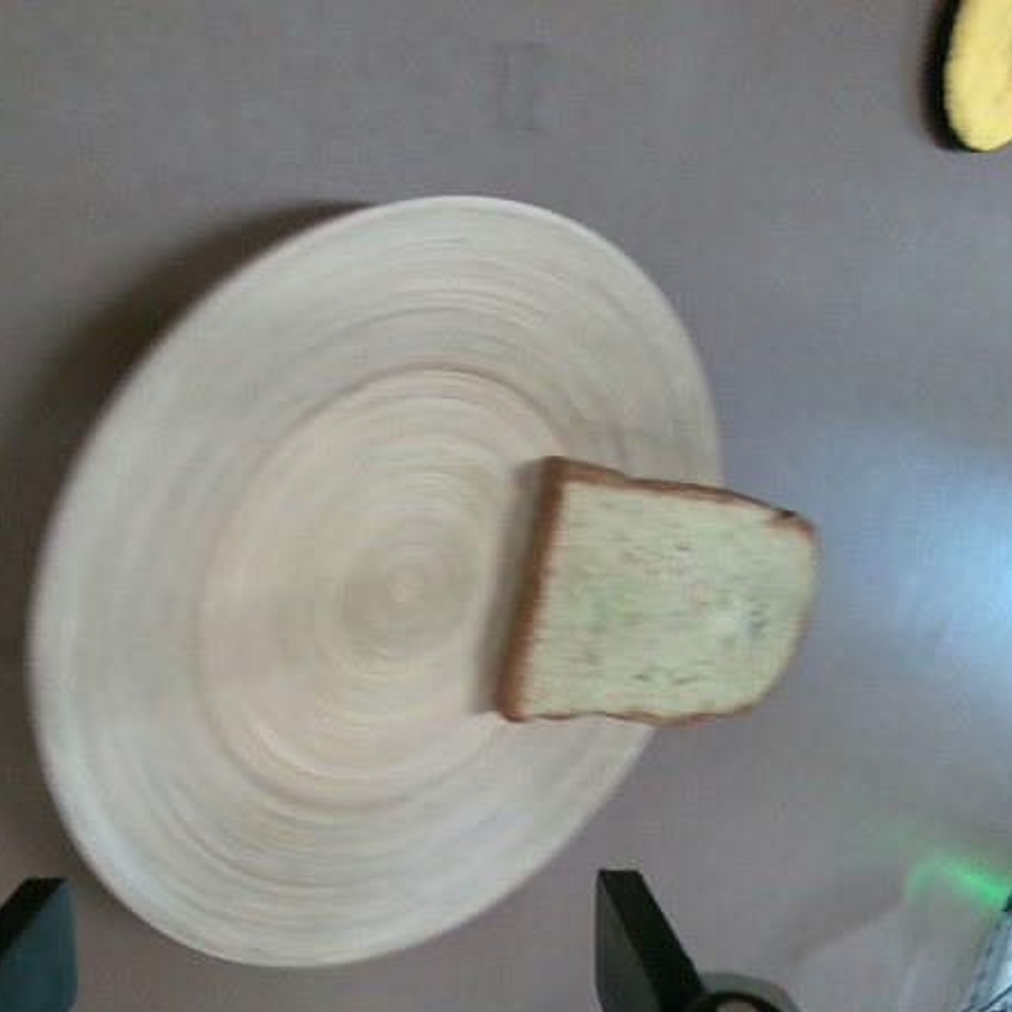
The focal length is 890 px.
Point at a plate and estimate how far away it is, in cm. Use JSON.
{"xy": [317, 616], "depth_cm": 33.8}
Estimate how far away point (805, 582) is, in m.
0.405
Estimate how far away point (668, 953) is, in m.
0.120
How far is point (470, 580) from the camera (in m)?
0.376
